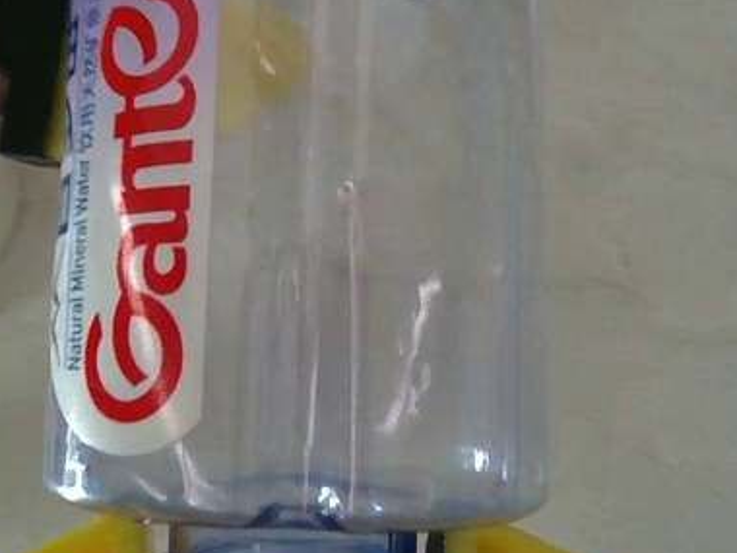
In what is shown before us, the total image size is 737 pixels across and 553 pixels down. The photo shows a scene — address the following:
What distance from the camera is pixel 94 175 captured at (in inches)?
2.87

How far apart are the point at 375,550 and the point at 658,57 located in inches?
15.11

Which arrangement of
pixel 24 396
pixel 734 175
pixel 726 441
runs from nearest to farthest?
pixel 726 441 → pixel 734 175 → pixel 24 396

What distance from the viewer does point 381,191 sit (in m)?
0.076

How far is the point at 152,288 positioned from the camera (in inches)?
2.74

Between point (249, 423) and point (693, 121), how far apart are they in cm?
34.9

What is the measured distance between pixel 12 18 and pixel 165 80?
0.420ft

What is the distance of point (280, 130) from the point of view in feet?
0.238

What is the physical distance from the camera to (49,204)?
1.656 ft

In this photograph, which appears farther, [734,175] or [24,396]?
[24,396]

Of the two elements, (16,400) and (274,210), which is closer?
(274,210)

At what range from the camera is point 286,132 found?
73mm

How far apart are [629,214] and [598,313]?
5.4cm

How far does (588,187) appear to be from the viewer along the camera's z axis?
1.185ft

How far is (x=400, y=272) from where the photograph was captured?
0.248 ft

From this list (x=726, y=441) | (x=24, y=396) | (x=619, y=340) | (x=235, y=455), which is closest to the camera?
(x=235, y=455)

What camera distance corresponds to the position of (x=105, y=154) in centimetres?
7.3

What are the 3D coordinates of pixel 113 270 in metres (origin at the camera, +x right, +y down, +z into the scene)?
(-0.024, -0.001, 0.071)

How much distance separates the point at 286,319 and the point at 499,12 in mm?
42

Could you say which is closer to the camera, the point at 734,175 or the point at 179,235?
the point at 179,235

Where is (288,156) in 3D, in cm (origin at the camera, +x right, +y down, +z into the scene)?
(-0.8, -1.2, 7.3)

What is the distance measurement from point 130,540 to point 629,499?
22.2cm

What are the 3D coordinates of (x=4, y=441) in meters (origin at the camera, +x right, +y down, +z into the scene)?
(-0.188, 0.085, 0.375)
